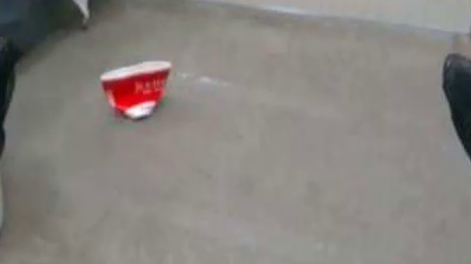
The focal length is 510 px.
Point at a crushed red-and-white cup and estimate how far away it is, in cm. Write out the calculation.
Position in the image: (136, 86)
Endpoints: (108, 98), (165, 85)
Size in the image = sqrt((165 - 108)^2 + (98 - 85)^2) = 58 px
Real size ≈ 13.1 cm
Depth = focal length * real size / size in the image = 510 * 13.1 / 58 = 115.2 cm
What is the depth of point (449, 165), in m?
0.979
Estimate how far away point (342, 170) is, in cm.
97.7
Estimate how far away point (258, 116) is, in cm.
113.7
